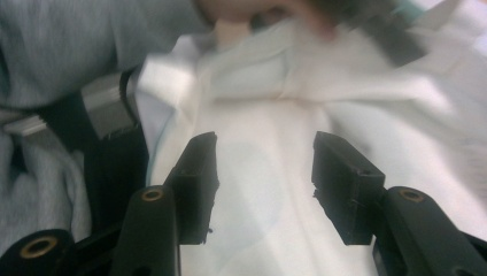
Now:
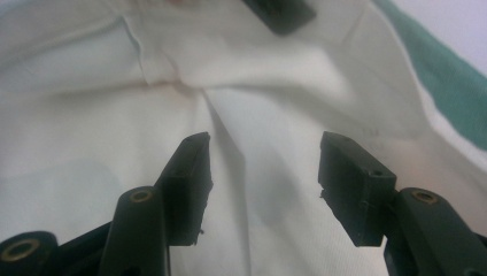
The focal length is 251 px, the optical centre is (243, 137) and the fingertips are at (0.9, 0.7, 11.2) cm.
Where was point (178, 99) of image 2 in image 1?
[301, 110]
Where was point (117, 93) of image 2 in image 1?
[257, 103]
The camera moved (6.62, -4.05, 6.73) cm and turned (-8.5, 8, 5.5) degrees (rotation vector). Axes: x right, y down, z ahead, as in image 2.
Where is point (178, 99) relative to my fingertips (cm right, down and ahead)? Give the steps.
Same point in image 1: (301, 110)
Lens distortion: small
Corrected for the turn = (301, 110) rotated by (8.5, -8, -5.5) degrees = (261, 69)
Disparity in x = 261 - 178 = 83 px
Pixels from centre = 261 - 243 = 18 px
Depth = (focal length × move right - pixels from centre × move ahead) / disparity = (251 × 6.62 - 18 × 6.73) / 83 = (1661.62 - 121.14) / 83 = 1540.48 / 83 = 18.6 cm
Right of the camera = (x - centre x) × depth / focal length = (178 - 243) × 18.6 / 251 = -4.8 cm
Down from the camera = (y - centre y) × depth / focal length = (99 - 137) × 18.6 / 251 = -2.8 cm
Offset = (right, down, depth) - fingertips = (-4.8, -2.8, 18.6) - (0.9, 0.7, 11.2) = (-5.7, -3.5, 7.4) cm
Between the fingers? no
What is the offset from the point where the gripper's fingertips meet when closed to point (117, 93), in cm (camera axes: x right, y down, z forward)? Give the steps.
Same point in image 1: (257, 103)
Lens distortion: small
Corrected for the turn = (257, 103) rotated by (8.5, -8, -5.5) degrees = (216, 64)
Disparity in x = 216 - 117 = 99 px
Pixels from centre = 216 - 243 = -27 px
Depth = (focal length × move right - pixels from centre × move ahead) / disparity = (251 × 6.62 - (-27) × 6.73) / 99 = (1661.62 - (-181.71)) / 99 = 1843.33 / 99 = 18.6 cm
Right of the camera = (x - centre x) × depth / focal length = (117 - 243) × 18.6 / 251 = -9.3 cm
Down from the camera = (y - centre y) × depth / focal length = (93 - 137) × 18.6 / 251 = -3.3 cm
Offset = (right, down, depth) - fingertips = (-9.3, -3.3, 18.6) - (0.9, 0.7, 11.2) = (-10.2, -4.0, 7.4) cm
Between the fingers? no
